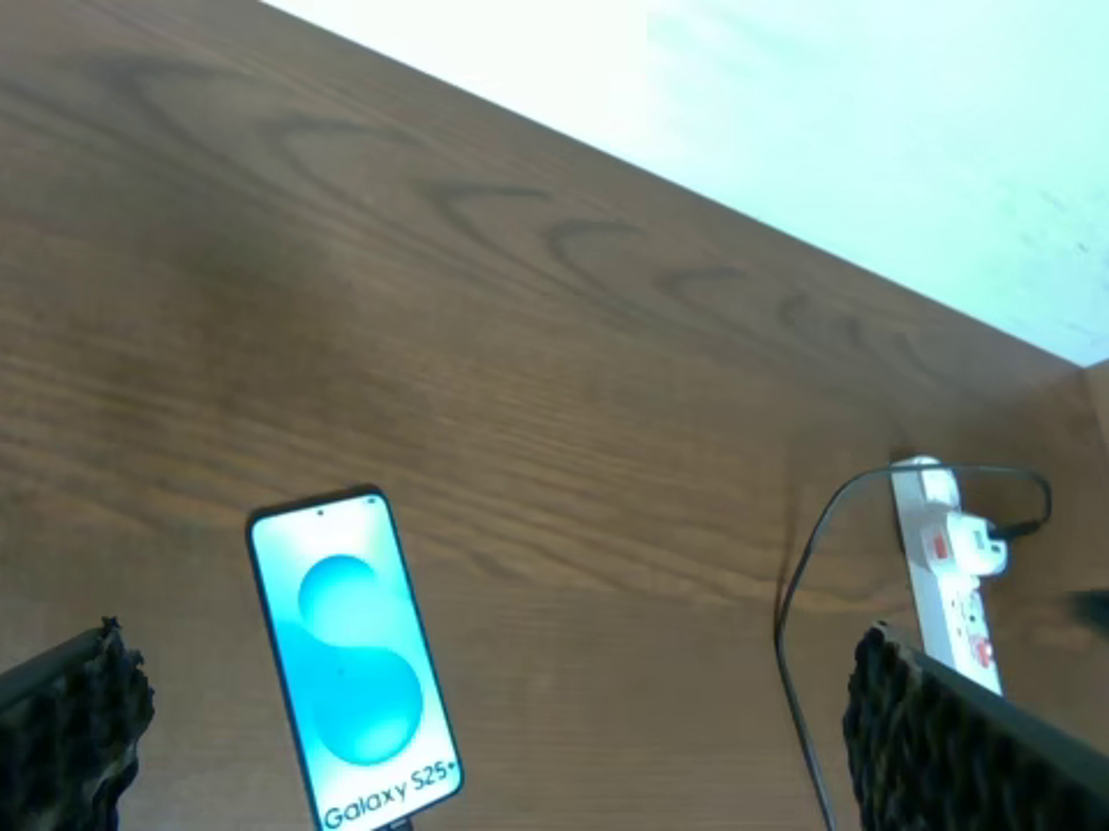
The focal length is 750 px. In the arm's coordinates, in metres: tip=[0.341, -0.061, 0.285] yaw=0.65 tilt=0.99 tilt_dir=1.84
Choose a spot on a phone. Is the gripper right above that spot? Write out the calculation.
Phone: at (356, 677)
Going straight down, the gripper lands at: (168, 733)
Offset right in the picture: about 0.080 m
Offset up in the picture: about 0.027 m
Picture right, in the arm's axes = (cos(yaw), sin(yaw)) = (cos(0.65), sin(0.65)) = (0.796, 0.605)
Picture up, in the arm's axes = (-sin(yaw), cos(yaw)) = (-0.605, 0.796)
Move = offset right * picture right + offset up * picture up = 0.080 * (0.796, 0.605) + 0.027 * (-0.605, 0.796) = (0.047, 0.070) m
Target = tip + move = (0.341, -0.061) + (0.047, 0.070) = (0.388, 0.009) m
Length of the move = sqrt(0.047^2 + 0.070^2) = 0.084 m
Lined up (within 0.02 m)? 0.084 >= 0.02, so no
